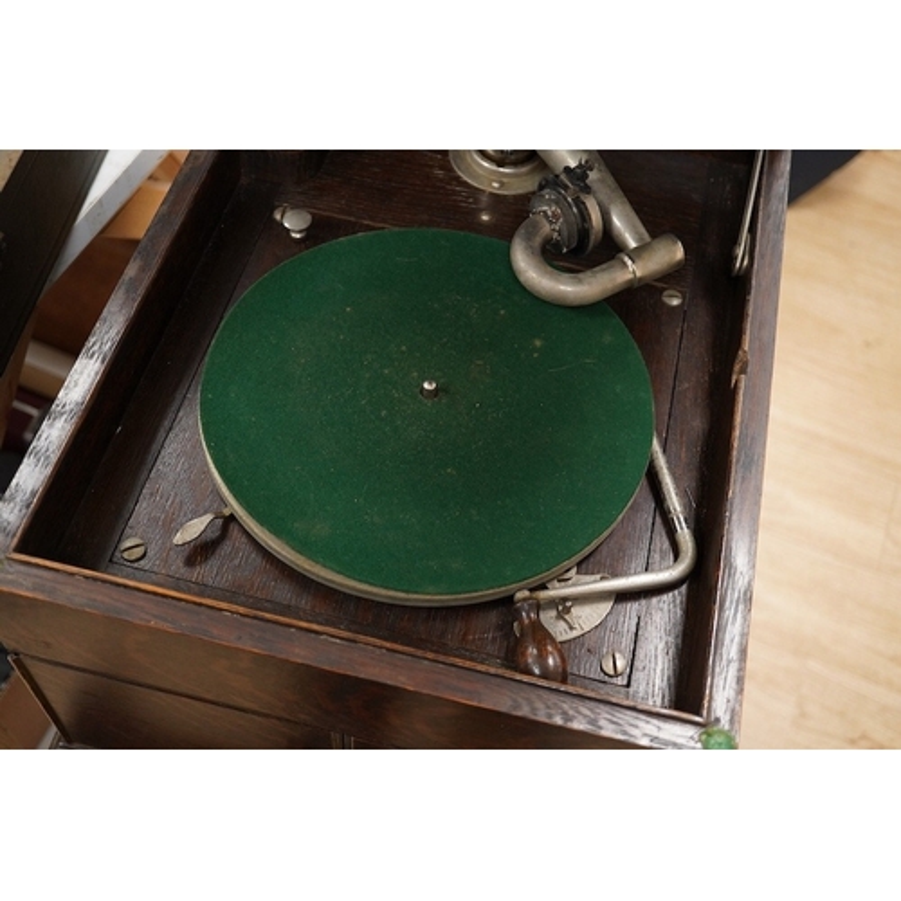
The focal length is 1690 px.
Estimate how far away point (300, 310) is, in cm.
115.8
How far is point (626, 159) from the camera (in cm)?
133.6
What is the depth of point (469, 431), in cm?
110.9
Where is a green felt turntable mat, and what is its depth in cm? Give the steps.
Location: (409, 449)
Opposite edges: (204, 381), (647, 456)
Apparent size = sqrt((647 - 204)^2 + (456 - 381)^2) = 449 px
Physical size ≈ 29.5 cm
Distance = focal length * physical size / apparent size = 1690 * 29.5 / 449 = 111.0 cm
